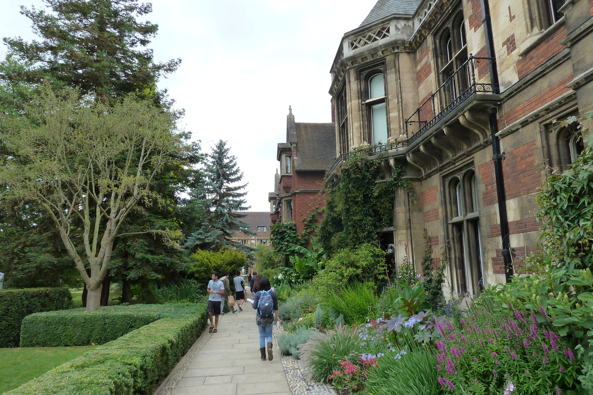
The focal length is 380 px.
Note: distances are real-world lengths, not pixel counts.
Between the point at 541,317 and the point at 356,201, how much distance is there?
8349mm

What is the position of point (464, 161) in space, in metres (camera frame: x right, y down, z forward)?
(3.76, -0.80, 8.58)

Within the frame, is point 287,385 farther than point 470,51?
No

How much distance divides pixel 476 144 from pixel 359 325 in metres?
4.40

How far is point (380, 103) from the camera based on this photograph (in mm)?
12174

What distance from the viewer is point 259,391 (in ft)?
19.3

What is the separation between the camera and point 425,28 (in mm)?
10475

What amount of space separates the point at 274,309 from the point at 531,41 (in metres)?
6.82

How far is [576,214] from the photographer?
379cm

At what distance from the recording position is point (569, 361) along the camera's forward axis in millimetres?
3111

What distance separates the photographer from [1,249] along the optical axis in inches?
621

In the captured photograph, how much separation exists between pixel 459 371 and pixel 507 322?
0.65 meters

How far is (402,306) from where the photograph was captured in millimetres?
5600

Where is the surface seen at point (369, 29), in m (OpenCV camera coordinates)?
(2.26, -5.23, 11.88)

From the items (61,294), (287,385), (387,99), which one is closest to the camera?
(287,385)

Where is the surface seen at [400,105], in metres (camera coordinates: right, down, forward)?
(3.10, -2.75, 11.37)

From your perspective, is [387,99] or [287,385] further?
[387,99]

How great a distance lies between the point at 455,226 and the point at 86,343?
33.4ft

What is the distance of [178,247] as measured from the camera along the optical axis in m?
13.8

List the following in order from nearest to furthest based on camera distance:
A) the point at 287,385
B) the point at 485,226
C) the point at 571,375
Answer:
the point at 571,375 < the point at 287,385 < the point at 485,226

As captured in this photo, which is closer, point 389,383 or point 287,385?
point 389,383

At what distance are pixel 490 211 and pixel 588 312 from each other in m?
4.89

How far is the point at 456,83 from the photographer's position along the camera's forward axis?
30.3 ft
